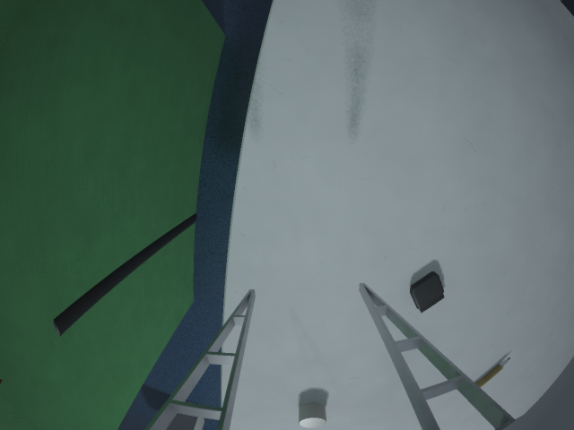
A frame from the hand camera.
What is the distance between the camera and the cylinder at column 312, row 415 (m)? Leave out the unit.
0.24

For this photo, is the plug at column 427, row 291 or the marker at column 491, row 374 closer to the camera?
plug

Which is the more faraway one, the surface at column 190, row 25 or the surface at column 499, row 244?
surface at column 190, row 25

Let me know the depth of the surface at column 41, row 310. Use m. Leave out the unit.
0.22

